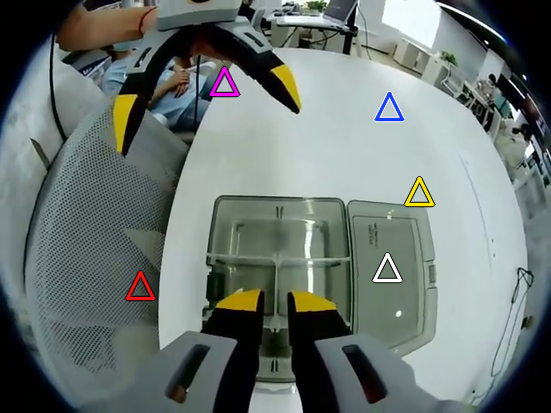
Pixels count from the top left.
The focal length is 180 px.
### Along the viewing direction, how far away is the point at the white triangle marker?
About 14.6 centimetres.

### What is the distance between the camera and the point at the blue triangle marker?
About 29.4 centimetres.

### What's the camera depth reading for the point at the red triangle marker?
About 16.0 centimetres.

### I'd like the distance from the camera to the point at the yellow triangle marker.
About 20.7 centimetres.

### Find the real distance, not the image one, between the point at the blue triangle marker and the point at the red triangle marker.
About 53.7 centimetres.

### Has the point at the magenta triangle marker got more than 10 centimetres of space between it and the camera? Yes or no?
Yes.

